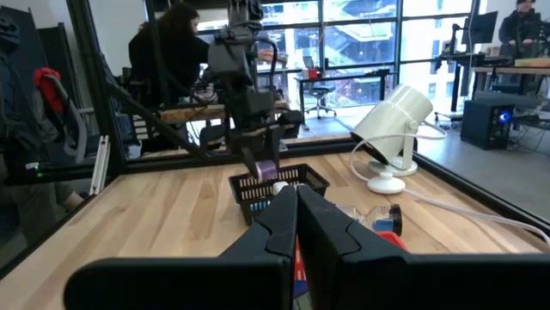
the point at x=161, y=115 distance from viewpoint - 1.70 m
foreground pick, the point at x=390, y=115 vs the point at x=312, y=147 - The point at x=390, y=115
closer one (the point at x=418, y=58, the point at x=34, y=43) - The point at x=34, y=43
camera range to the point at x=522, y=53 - 3.02 m
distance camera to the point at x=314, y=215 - 0.08 m
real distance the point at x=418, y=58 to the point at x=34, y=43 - 4.88 m
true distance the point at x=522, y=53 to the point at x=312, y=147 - 3.61 m
